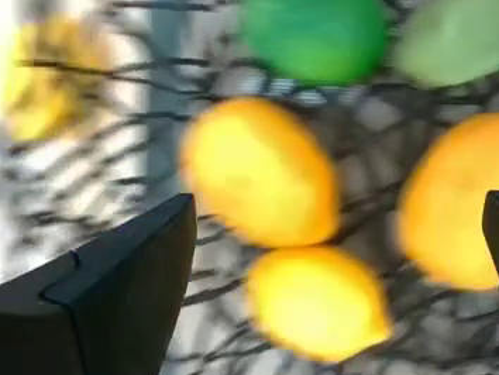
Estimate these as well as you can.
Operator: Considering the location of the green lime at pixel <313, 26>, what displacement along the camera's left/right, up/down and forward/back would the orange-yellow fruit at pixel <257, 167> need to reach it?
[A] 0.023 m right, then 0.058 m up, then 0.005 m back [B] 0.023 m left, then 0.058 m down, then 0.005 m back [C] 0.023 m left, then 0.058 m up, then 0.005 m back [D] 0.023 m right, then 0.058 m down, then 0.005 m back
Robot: A
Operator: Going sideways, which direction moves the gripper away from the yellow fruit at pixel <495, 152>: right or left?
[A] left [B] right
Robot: A
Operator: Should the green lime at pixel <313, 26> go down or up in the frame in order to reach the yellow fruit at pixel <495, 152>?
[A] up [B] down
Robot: B
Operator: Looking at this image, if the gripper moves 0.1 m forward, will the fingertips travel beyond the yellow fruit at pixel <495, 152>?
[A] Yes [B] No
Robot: A
